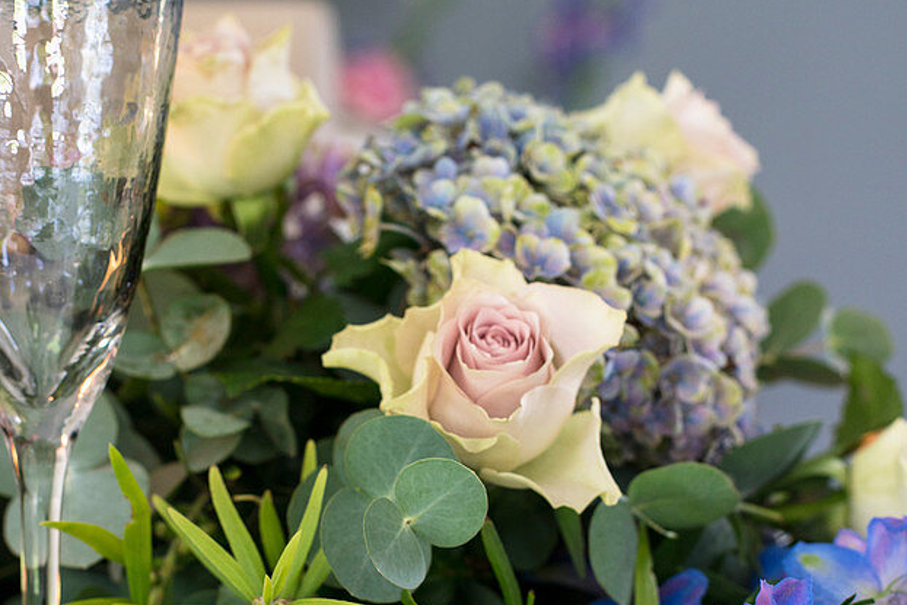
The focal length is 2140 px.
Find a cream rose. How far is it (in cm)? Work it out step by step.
Location: (500, 375)
Edges: (384, 318), (619, 490)
Size in pixels = √((619 − 384)² + (490 − 318)²) = 291 px
Real size ≈ 6.6 cm
Distance = focal length × real size / size in pixels = 2140 × 6.6 / 291 = 48.5 cm
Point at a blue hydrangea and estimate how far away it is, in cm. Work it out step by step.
Location: (576, 244)
Edges: (400, 115), (753, 394)
Size in pixels = √((753 − 400)² + (394 − 115)²) = 450 px
Real size ≈ 11.6 cm
Distance = focal length × real size / size in pixels = 2140 × 11.6 / 450 = 55.2 cm
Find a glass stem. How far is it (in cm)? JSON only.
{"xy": [38, 585], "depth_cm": 49.3}
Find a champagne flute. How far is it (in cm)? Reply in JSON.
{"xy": [37, 105], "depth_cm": 45.8}
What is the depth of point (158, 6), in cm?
46.7
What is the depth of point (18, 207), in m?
0.462
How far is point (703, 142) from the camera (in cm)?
63.8
